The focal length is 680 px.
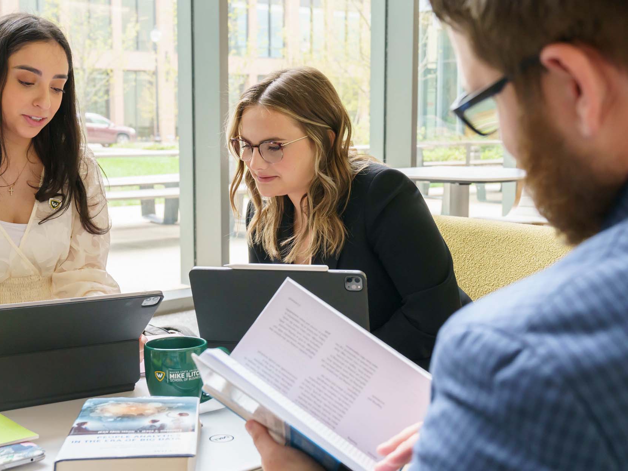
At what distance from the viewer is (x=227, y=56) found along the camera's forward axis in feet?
11.6

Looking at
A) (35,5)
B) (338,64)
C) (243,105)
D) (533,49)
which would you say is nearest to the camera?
(533,49)

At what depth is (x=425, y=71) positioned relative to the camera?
15.8ft

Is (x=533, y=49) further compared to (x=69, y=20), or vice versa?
(x=69, y=20)

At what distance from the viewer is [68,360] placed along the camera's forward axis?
48.9 inches

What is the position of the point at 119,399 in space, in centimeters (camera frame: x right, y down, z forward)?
(-33, 28, 115)

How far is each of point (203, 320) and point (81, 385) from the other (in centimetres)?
26

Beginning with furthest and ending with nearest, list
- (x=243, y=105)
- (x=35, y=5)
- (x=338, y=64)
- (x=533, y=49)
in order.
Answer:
(x=338, y=64) → (x=35, y=5) → (x=243, y=105) → (x=533, y=49)

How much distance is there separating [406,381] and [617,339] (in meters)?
0.51

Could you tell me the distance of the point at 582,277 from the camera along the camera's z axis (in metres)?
0.47

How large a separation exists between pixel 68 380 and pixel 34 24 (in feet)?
3.61

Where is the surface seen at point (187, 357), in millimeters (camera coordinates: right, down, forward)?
(-224, 215, 1196)

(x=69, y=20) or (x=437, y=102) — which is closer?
(x=69, y=20)

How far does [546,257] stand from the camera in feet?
6.35

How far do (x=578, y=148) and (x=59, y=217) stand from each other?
66.8 inches

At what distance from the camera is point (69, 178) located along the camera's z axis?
2006mm

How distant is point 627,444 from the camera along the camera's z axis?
0.43m

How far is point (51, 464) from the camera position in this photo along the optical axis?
3.26ft

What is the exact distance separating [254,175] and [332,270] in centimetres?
79

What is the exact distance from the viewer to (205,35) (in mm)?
3576

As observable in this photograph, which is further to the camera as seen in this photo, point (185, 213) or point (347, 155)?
point (185, 213)

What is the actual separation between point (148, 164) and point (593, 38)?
138 inches

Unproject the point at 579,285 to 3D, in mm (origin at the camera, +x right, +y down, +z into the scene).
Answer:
(180, 34, 467)
